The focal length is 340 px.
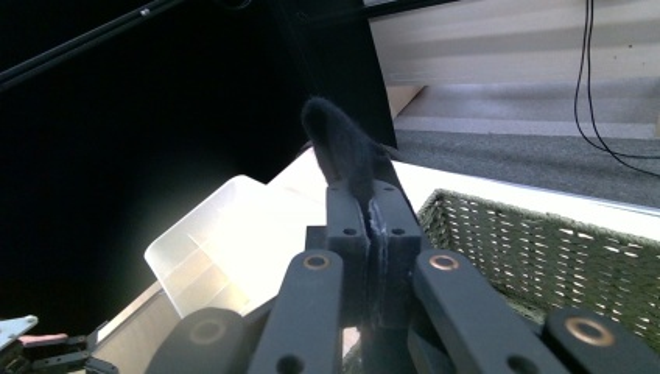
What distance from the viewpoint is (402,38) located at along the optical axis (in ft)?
5.05

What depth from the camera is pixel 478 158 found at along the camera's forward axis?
1471mm

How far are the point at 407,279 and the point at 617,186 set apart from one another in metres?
1.39

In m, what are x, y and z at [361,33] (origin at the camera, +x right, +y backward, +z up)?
(0.121, -1.252, 0.565)

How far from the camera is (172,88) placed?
1240 millimetres

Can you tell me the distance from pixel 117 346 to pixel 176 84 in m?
1.00

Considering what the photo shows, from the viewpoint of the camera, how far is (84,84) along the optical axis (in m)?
1.07

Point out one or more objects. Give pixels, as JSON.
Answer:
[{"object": "black sock", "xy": [343, 147]}]

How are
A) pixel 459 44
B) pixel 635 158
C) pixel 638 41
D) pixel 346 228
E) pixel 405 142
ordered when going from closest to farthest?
1. pixel 346 228
2. pixel 638 41
3. pixel 635 158
4. pixel 459 44
5. pixel 405 142

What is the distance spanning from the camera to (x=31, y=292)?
42.45 inches

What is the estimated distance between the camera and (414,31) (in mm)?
1483

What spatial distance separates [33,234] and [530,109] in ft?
6.55

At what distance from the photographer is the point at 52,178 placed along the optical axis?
1054mm

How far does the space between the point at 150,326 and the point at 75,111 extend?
89.7 centimetres

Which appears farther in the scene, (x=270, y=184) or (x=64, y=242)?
(x=64, y=242)

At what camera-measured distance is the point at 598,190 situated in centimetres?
112.3

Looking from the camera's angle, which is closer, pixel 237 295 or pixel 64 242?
pixel 237 295

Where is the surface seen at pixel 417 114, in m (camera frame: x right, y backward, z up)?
(0.510, -1.944, 0.409)
